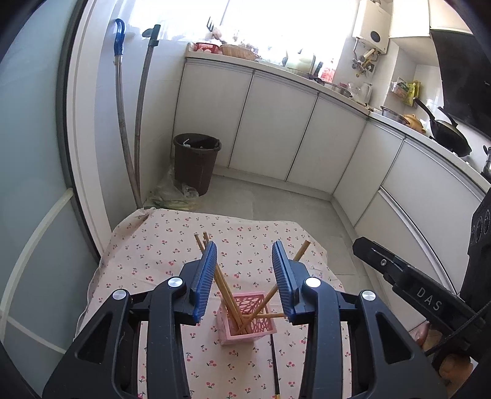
Does the right half of the photo contain less or more of the cherry-print cloth at (160,245) than the left half? Answer: less
Suppose the image is cut in two down the middle and only the right piece is saved. Is the part of the cherry-print cloth at (160,245) in the saved piece? Answer: no
